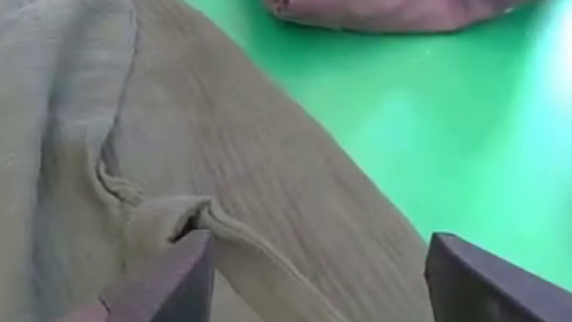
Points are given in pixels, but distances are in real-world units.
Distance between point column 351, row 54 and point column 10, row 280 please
Approx. 27.2 centimetres.
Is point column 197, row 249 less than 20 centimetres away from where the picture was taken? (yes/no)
Yes.
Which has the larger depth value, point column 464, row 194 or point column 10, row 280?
Point column 464, row 194.
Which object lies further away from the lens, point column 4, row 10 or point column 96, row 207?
Point column 4, row 10.
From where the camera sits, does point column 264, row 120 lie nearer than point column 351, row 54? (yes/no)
Yes.
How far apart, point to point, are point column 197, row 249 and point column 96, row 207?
Approx. 18.1 centimetres.
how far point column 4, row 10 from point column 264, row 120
Approx. 18.2 centimetres.
